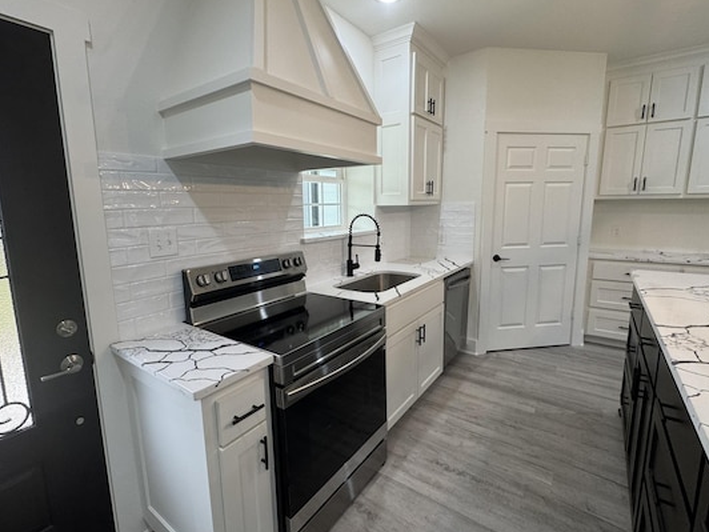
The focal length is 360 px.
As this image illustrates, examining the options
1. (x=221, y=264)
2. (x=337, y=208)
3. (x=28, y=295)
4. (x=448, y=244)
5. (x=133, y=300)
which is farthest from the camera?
(x=448, y=244)

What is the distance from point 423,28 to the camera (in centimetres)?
264

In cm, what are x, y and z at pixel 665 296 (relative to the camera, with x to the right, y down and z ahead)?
(146, 14, 176)

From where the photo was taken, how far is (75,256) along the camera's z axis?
1258mm

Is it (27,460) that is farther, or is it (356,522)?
(356,522)

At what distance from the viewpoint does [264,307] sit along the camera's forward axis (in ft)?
6.04

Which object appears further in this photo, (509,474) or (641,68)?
(641,68)

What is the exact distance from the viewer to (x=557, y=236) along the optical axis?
3.32 metres

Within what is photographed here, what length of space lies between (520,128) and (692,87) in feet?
4.82

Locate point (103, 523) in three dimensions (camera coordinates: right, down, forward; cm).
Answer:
(-101, 103, 143)

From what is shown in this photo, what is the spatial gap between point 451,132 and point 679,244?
2506 mm

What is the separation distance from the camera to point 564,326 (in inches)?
138

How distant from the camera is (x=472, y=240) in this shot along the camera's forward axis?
10.8 ft

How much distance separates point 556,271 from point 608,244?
97 cm

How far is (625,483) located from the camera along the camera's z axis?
1906 millimetres

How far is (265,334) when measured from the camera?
1.53 m

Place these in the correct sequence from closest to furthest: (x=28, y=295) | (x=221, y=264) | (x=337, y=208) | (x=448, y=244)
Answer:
(x=28, y=295)
(x=221, y=264)
(x=337, y=208)
(x=448, y=244)

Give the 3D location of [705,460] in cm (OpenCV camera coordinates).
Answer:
(72, 40, 78)

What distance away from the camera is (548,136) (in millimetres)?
3162

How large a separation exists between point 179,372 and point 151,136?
37.9 inches

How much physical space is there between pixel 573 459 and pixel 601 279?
2067mm

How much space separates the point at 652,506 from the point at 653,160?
324cm

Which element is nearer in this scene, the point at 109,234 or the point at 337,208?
the point at 109,234
